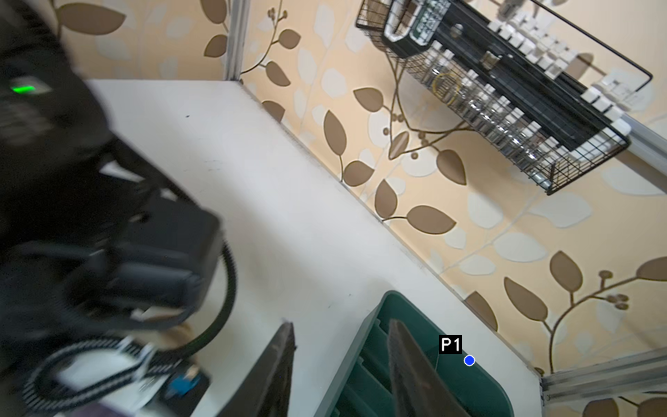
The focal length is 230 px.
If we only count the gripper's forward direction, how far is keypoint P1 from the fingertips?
Still 15.5 cm.

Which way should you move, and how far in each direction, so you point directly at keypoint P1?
Move 19.8 cm right and 27.7 cm down.

